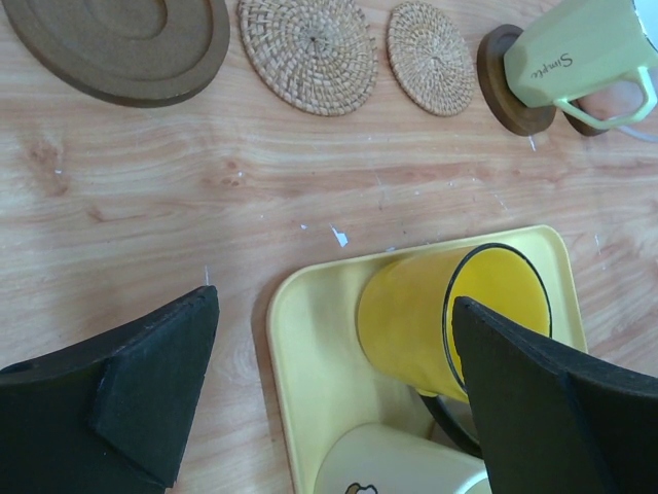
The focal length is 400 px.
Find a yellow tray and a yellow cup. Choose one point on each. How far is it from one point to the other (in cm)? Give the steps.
Yellow tray: pixel (332, 391), depth ≈ 25.1 cm
Yellow cup: pixel (407, 298), depth ≈ 22.4 cm
Gap across the image ≈ 7.4 cm
Depth gap = 25.1 − 22.4 = 2.7 cm
Distance = √(gap across the image² + depth gap²) = √(7.4² + 2.7²) = 7.9 cm
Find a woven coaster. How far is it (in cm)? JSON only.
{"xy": [312, 48], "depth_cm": 27.3}
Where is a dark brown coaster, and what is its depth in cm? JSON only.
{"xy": [126, 51], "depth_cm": 20.9}
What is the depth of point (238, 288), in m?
0.232
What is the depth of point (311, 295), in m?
0.252
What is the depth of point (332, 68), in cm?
28.0
